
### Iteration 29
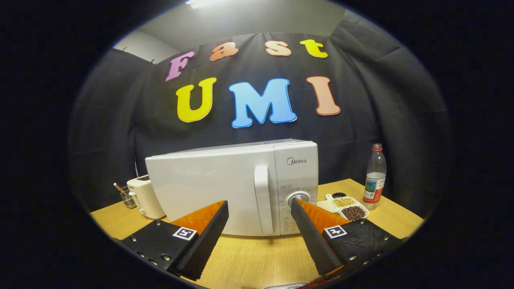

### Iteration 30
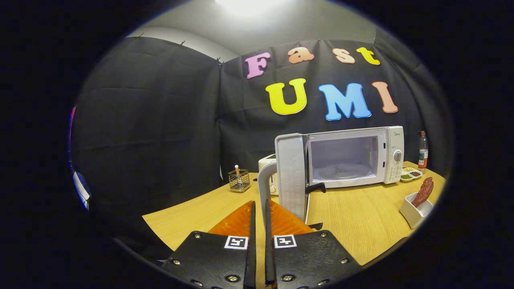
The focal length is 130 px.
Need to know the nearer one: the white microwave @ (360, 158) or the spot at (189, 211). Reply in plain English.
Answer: The spot at (189, 211), I think.
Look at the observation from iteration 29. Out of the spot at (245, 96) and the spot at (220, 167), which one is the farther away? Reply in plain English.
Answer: My answer is the spot at (245, 96).
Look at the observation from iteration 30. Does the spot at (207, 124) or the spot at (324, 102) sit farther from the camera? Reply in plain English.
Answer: That would be the spot at (207, 124).
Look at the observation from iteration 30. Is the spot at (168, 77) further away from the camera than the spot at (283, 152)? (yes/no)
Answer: Yes.
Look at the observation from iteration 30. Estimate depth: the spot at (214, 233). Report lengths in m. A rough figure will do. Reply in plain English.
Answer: 0.07m.
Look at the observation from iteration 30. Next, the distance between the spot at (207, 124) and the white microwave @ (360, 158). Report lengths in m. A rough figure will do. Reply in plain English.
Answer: They're about 1.09m apart.
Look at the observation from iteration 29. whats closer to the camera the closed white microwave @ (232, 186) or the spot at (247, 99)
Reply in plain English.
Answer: The closed white microwave @ (232, 186).
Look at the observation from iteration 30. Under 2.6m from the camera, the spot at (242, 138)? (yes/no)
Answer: Yes.
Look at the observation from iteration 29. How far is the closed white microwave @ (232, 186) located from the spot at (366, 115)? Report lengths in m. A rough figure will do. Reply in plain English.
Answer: It's about 0.82m.
